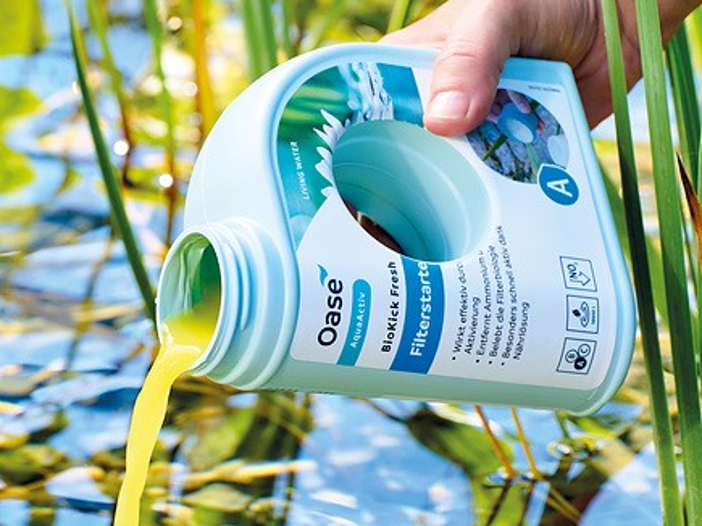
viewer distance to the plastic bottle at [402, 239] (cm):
121
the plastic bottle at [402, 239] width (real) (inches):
5
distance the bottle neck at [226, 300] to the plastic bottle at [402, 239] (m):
0.14
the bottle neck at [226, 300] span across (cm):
6
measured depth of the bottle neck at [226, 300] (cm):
110
